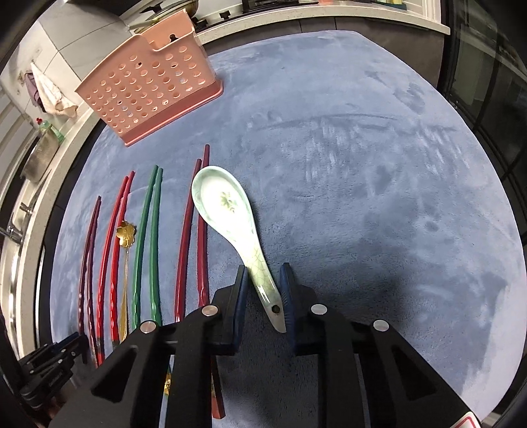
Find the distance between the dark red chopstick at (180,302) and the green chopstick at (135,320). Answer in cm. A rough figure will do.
5
